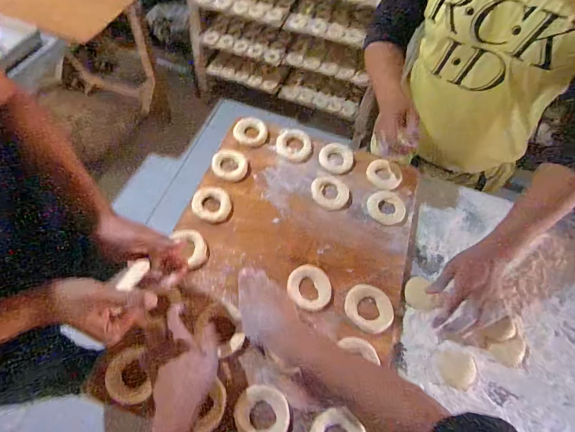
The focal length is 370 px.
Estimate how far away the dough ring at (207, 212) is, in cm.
70.7
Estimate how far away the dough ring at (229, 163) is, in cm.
76.4
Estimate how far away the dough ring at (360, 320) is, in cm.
63.9
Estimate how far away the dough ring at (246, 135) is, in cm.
81.7
